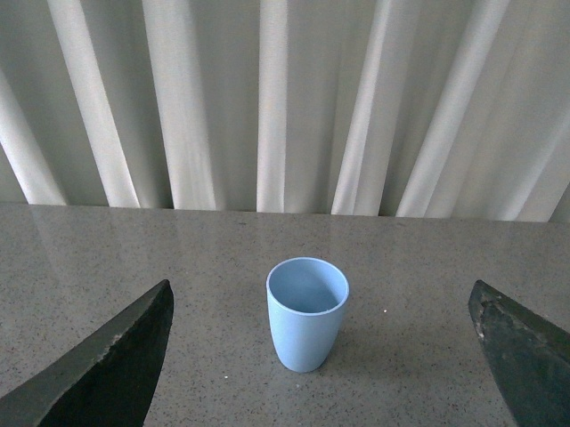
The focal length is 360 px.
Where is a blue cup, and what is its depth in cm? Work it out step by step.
Location: (307, 288)
Opposite edges: (305, 257), (313, 370)
Size in the image = √((313 − 305)² + (370 − 257)²) = 113 px
Actual size ≈ 11.8 cm
Distance from the camera = focal length × actual size ÷ size in the image = 360 × 11.8 ÷ 113 = 37.6 cm
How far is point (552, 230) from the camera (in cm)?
64.6
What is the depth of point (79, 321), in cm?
42.8
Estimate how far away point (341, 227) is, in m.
0.63
